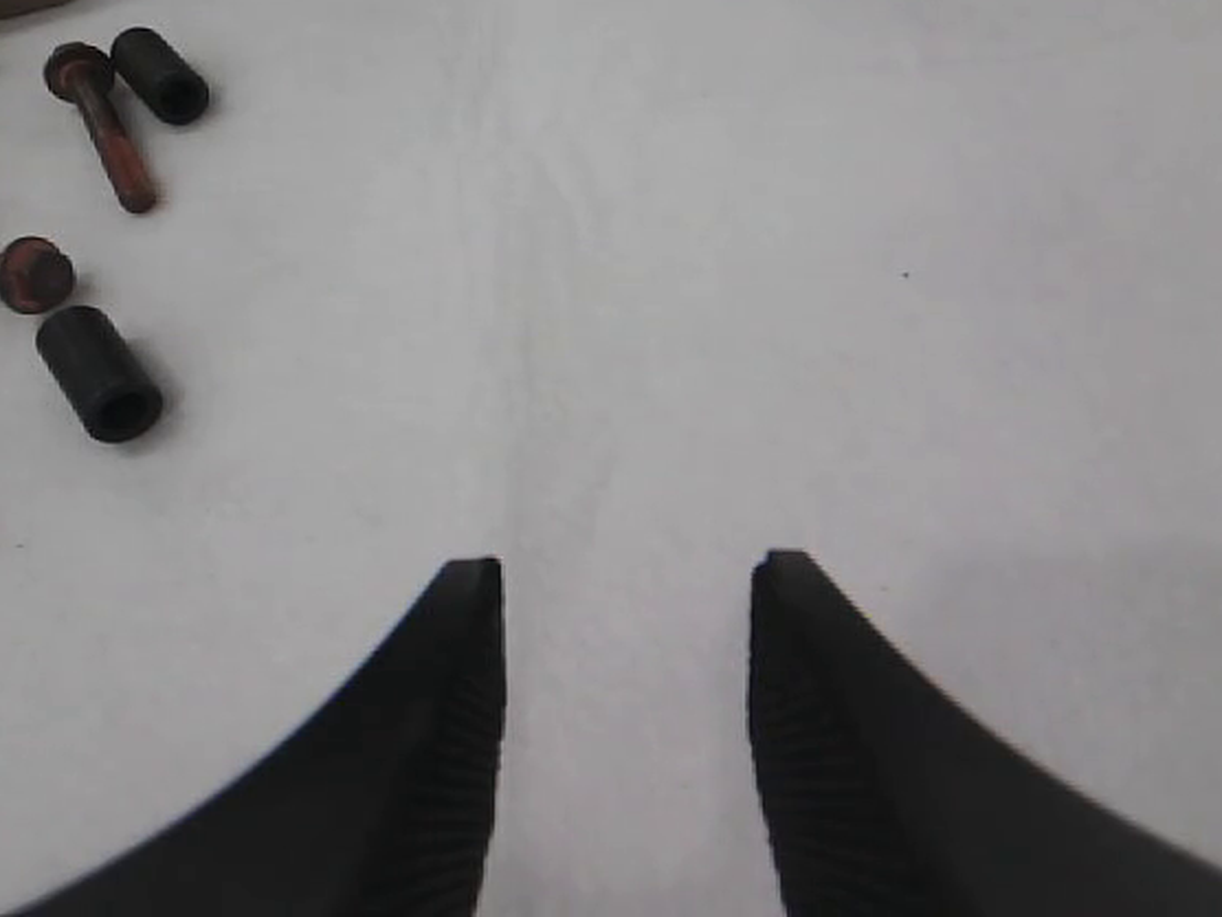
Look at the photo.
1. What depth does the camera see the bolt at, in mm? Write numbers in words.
Three hundred twenty-four millimetres
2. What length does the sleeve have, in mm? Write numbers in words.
Thirty-eight millimetres
